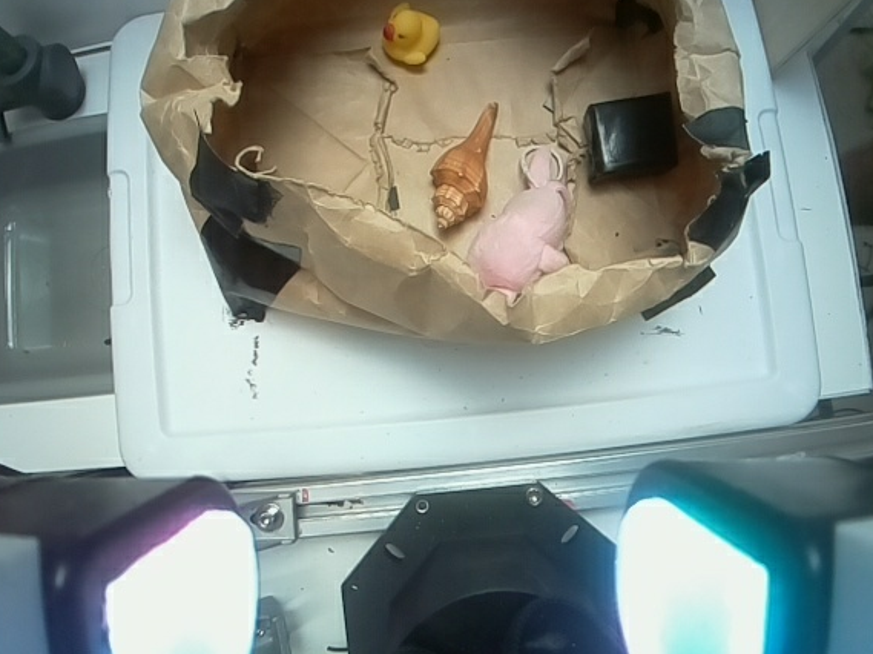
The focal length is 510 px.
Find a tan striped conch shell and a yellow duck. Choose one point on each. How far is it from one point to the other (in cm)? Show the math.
Tan striped conch shell: pixel (465, 172), depth ≈ 26.9 cm
Yellow duck: pixel (410, 34), depth ≈ 28.3 cm
Gap across the image ≈ 9.0 cm
Depth gap = 28.3 - 26.9 = 1.4 cm
Total distance = sqrt(gap across the image^2 + depth gap^2) = sqrt(9.0^2 + 1.4^2) = 9.1 cm
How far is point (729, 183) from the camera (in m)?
0.187
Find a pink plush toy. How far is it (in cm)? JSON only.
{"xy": [519, 234], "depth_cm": 25.9}
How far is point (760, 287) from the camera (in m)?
0.287
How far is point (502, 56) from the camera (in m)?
0.297
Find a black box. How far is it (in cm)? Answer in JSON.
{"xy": [631, 135], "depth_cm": 27.0}
